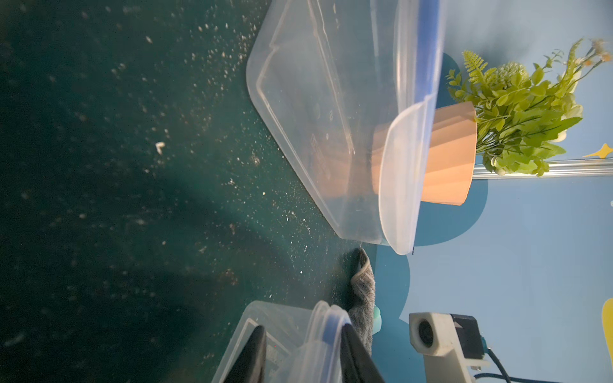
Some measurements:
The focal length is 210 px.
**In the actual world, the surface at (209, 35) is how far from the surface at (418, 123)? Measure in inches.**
4

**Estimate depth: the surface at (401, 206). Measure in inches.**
6

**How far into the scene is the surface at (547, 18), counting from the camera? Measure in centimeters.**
39

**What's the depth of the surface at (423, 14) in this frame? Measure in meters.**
0.07

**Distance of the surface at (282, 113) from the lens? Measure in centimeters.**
14

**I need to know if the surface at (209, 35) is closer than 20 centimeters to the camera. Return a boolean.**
True

